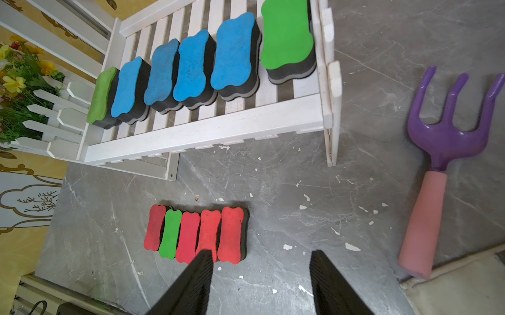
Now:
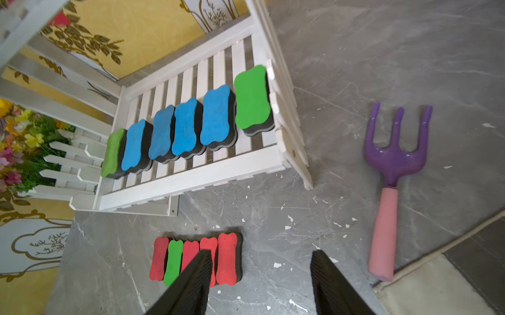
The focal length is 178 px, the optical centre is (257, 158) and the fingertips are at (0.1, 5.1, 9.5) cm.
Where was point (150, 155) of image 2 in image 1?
[146, 99]
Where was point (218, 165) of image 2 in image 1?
[233, 118]
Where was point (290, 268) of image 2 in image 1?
[302, 251]
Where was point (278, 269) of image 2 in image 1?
[288, 252]
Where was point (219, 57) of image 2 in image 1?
out of view
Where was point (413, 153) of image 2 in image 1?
[471, 132]
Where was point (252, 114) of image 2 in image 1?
[286, 49]
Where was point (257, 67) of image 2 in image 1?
out of view
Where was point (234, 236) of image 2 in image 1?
[240, 211]
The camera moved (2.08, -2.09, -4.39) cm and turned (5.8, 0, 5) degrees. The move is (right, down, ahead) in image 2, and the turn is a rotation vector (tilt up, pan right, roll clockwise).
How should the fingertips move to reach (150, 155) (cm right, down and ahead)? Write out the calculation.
Match in image 1: (146, 99)
Lens distortion: small, but non-square pixels can throw off triangulation
Depth ~ 22.9 cm
Right of the camera = (x - centre x) * depth / focal length = (150 - 257) * 22.9 / 178 = -13.8 cm
Down from the camera = (y - centre y) * depth / focal length = (155 - 158) * 22.9 / 178 = -0.4 cm
Offset = (right, down, depth) - fingertips = (-13.8, -0.4, 22.9) - (0.1, 5.1, 9.5) = (-13.9, -5.5, 13.4) cm
Would the fingertips close on that exact spot? no
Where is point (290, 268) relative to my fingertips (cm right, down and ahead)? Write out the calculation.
Match in image 1: (302, 251)
Lens distortion: small
Corrected for the turn = (302, 251) rotated by (-5.8, 0, -5) degrees = (314, 271)
Shift in x = 314 - 290 = 24 px
Pixels from centre = 314 - 257 = 57 px
Depth = (focal length * move right - pixels from centre * move ahead) / shift = (178 * 2.08 - 57 * (-4.39)) / 24 = (370.24 - (-250.23)) / 24 = 620.47 / 24 = 25.9 cm
Right of the camera ~ 4.7 cm
Down from the camera ~ 15.0 cm
Offset = (right, down, depth) - fingertips = (4.7, 15.0, 25.9) - (0.1, 5.1, 9.5) = (4.6, 9.9, 16.4) cm
Would the fingertips close on that exact spot? no
